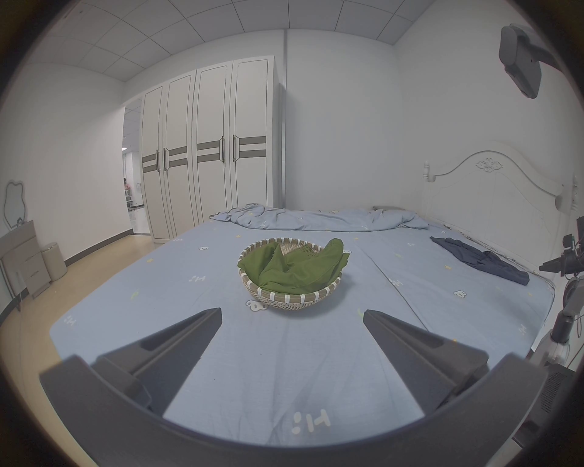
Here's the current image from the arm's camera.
The point at (174, 173) is at a depth of 1.35 m.
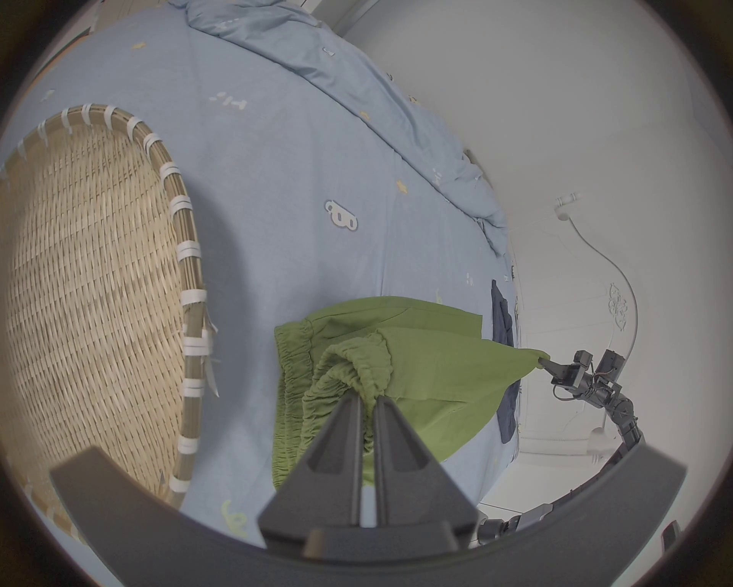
The point at (213, 222) is at a depth of 0.15 m.
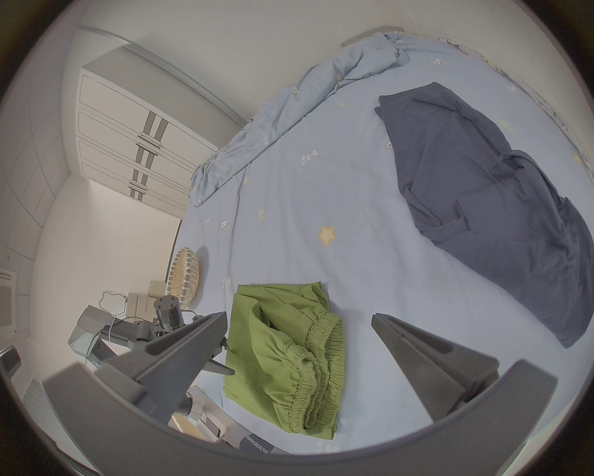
The point at (429, 173) is at a depth of 0.20 m.
